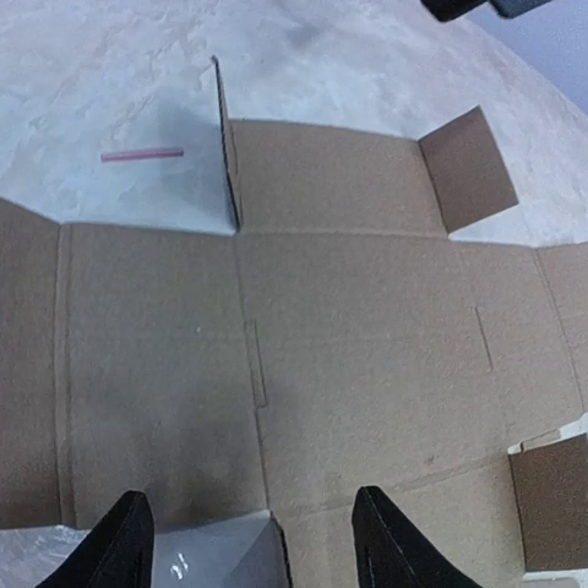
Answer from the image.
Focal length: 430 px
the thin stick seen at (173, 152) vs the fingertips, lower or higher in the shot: higher
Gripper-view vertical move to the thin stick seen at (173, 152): up
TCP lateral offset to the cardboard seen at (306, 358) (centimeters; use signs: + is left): -2
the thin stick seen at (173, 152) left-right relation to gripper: left
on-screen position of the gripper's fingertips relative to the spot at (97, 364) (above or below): below
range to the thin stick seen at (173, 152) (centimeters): 18
